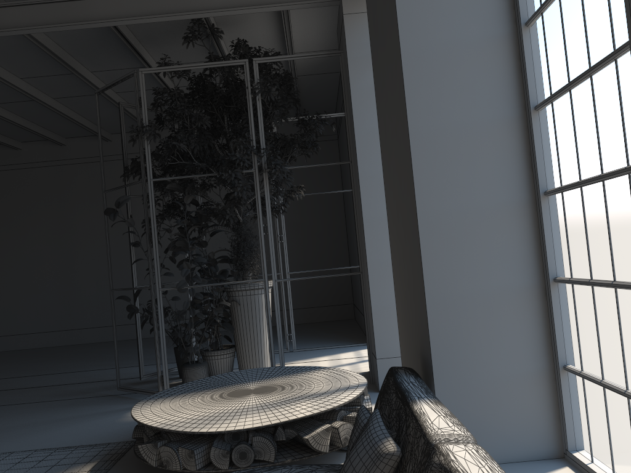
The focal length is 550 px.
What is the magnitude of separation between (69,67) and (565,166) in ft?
23.3

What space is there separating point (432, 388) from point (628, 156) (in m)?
1.27

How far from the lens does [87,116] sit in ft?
33.3

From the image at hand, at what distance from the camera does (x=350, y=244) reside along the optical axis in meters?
10.4

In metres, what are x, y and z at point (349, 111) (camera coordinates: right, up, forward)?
(0.34, 1.28, 5.58)

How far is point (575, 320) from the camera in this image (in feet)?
7.32

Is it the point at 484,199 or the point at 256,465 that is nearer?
the point at 484,199

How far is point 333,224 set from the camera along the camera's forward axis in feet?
37.4

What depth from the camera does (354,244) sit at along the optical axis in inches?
372

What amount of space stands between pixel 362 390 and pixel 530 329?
1.58 m

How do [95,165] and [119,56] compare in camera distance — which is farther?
[95,165]

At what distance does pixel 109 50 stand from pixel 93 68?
0.71 m

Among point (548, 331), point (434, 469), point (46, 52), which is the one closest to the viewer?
point (434, 469)

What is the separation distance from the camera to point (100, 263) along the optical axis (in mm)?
11384

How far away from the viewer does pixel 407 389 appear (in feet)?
7.25

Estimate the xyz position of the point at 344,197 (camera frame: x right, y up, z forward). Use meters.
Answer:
(0.59, 0.80, 11.21)

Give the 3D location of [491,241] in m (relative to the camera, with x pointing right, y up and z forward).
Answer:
(0.78, -0.02, 2.44)

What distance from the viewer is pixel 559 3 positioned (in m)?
2.12

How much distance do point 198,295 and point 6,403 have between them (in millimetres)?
2636

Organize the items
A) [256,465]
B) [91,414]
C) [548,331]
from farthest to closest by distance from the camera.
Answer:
[91,414], [256,465], [548,331]

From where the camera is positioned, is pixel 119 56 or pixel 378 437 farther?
pixel 119 56

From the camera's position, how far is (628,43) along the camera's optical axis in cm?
168

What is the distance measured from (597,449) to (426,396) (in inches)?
28.4
